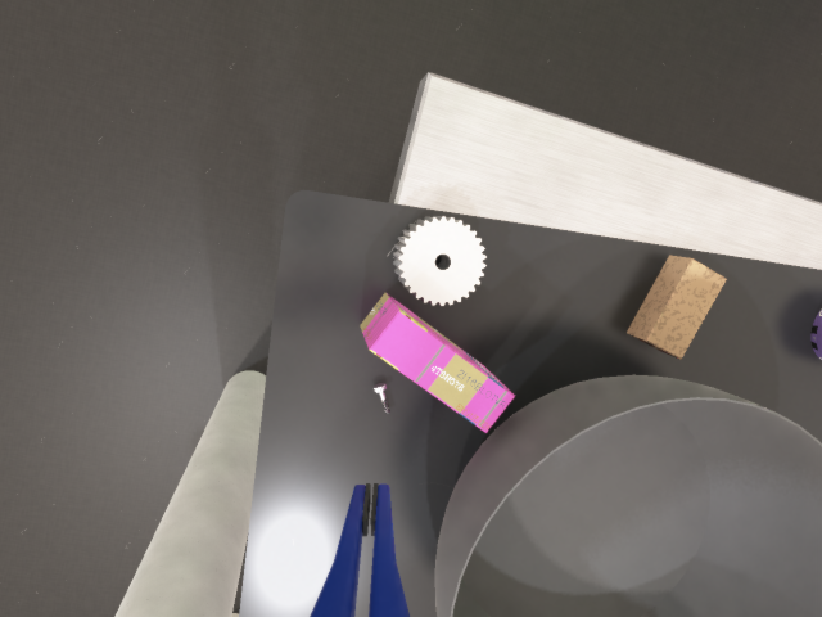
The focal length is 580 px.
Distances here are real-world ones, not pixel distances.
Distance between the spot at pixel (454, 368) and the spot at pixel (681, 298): 147mm
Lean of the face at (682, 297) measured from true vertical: 90°
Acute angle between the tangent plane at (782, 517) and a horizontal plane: 77°
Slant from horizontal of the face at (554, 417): 86°
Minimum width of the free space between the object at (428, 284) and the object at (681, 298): 105mm
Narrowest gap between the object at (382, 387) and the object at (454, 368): 18mm
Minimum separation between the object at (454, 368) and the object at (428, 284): 8mm
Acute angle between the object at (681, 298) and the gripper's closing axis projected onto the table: 62°
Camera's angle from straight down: 14°
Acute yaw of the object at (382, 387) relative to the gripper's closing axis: 74°
